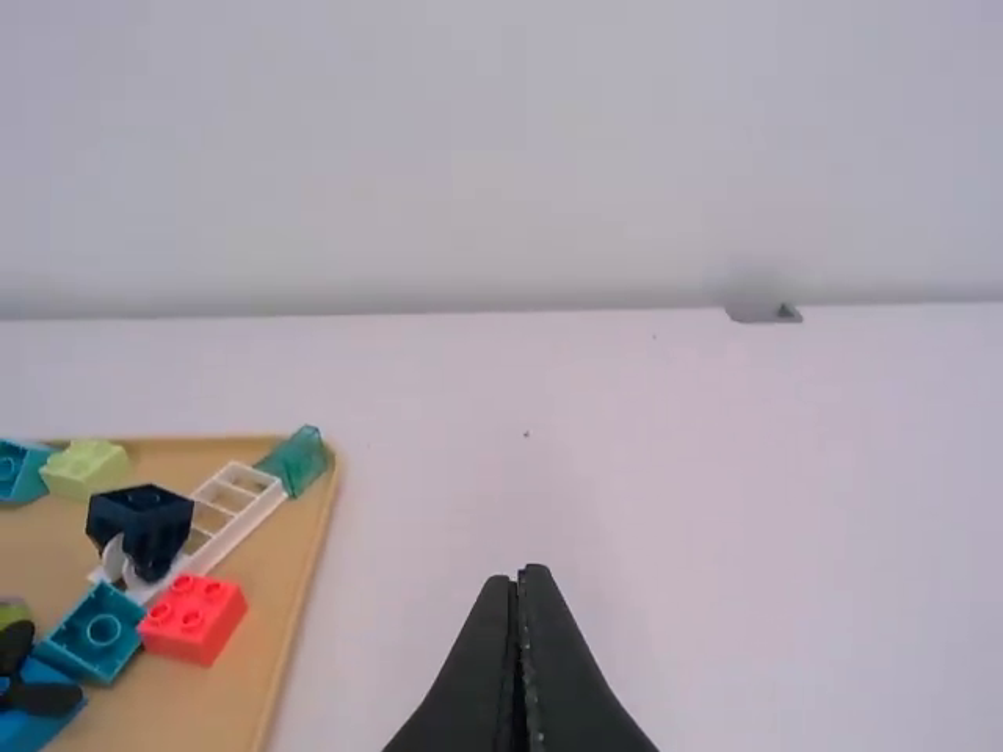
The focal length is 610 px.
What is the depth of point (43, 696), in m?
0.237
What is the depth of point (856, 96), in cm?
49.6
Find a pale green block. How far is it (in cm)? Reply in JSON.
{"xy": [91, 466], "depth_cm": 35.7}
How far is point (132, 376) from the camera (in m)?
0.475
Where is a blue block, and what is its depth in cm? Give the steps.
Position in the image: (96, 641)
Edges: (70, 613), (123, 664)
Size in pixels = √((123 − 70)² + (664 − 613)²) = 74 px
Physical size ≈ 3.3 cm
Distance = focal length × physical size ÷ size in pixels = 610 × 3.3 ÷ 74 = 27.2 cm
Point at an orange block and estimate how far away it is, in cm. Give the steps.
Position in the image: (190, 625)
Edges: (160, 597), (227, 639)
Size in pixels = √((227 − 160)² + (639 − 597)²) = 79 px
Physical size ≈ 3.6 cm
Distance = focal length × physical size ÷ size in pixels = 610 × 3.6 ÷ 79 = 27.8 cm
